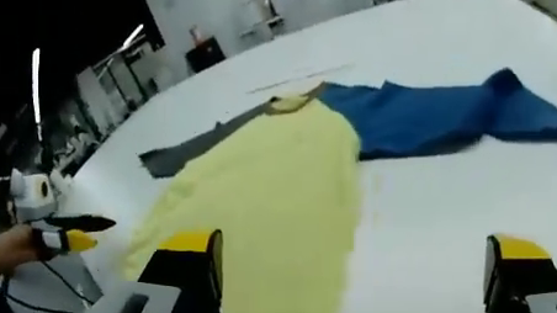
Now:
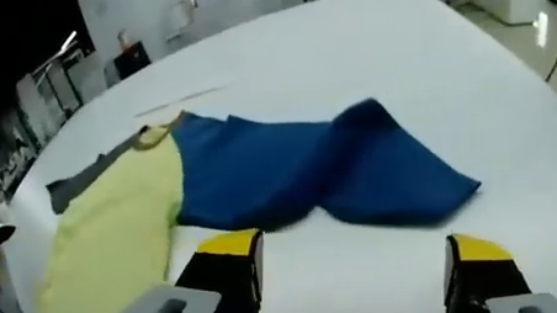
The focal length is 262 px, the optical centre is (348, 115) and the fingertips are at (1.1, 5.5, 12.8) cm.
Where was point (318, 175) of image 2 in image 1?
[482, 117]
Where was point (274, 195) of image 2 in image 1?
[451, 130]
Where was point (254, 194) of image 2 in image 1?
[432, 131]
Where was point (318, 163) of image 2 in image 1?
[481, 106]
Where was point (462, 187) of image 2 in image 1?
out of view
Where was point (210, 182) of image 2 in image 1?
[385, 128]
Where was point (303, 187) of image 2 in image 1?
[475, 122]
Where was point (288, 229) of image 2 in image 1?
[468, 150]
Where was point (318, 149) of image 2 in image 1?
[478, 101]
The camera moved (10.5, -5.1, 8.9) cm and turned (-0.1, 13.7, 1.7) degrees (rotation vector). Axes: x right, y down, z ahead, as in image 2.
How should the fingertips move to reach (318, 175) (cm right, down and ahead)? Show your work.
Match in image 1: (482, 117)
Lens distortion: too large to triangulate
Depth by eye ≈ 19.5 cm
Right of the camera ≈ -2.3 cm
Down from the camera ≈ 4.6 cm
From the fingertips = (right, down, depth) − fingertips = (-2.3, 4.6, 19.5) − (1.1, 5.5, 12.8) = (-3.4, -0.9, 6.7) cm
Between the fingers? no
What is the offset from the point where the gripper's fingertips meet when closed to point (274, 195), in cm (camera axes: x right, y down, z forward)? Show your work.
Match in image 1: (451, 130)
Lens distortion: too large to triangulate
Depth by eye ≈ 19.0 cm
Right of the camera ≈ -5.8 cm
Down from the camera ≈ 6.2 cm
From the fingertips = (right, down, depth) − fingertips = (-5.8, 6.2, 19.0) − (1.1, 5.5, 12.8) = (-6.9, 0.7, 6.2) cm
Between the fingers? no
